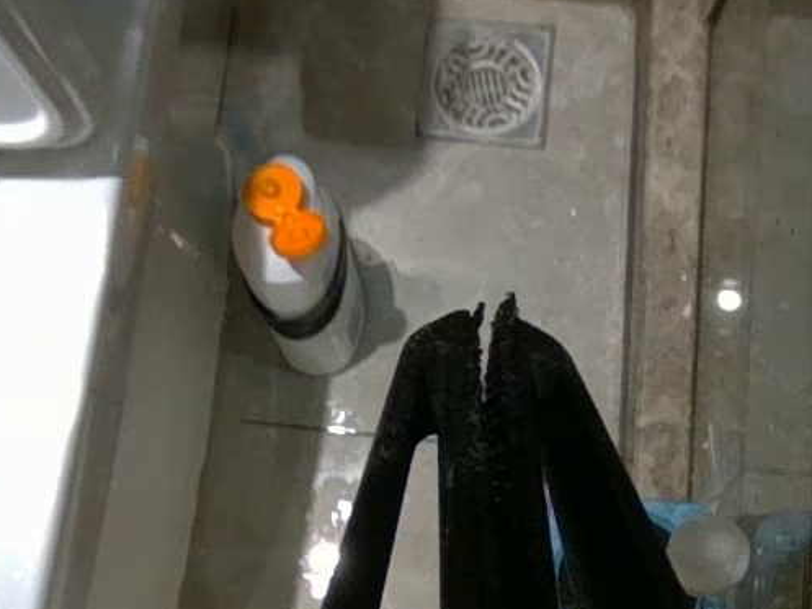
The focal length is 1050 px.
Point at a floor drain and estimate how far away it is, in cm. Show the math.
Location: (490, 57)
Endpoints: (426, 76), (547, 87)
Size in pixels = sqrt((547 - 426)^2 + (87 - 76)^2) = 121 px
Real size: about 9.5 cm
Depth = focal length * real size / size in pixels = 1050 * 9.5 / 121 = 82.4 cm
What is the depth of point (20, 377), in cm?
38.4
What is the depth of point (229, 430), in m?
0.794
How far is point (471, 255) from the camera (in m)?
0.802
